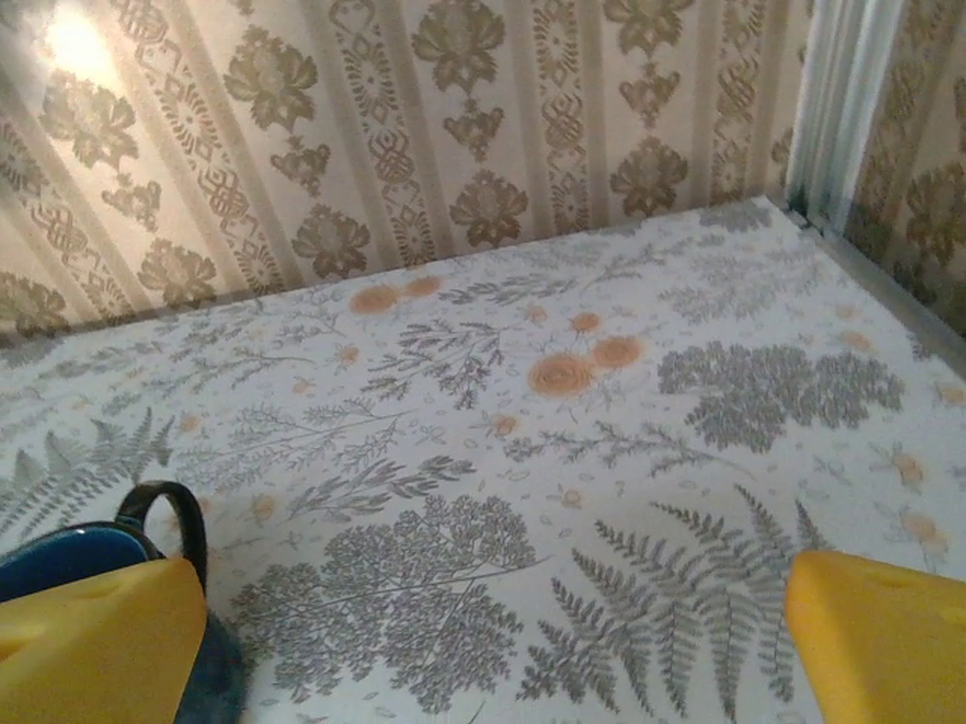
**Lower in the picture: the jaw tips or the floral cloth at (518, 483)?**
the jaw tips

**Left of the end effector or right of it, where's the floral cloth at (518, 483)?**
right

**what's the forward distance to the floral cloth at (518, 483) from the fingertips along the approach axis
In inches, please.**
7.5

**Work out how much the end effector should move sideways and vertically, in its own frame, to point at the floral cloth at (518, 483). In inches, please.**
right by 0.7; down by 4.8

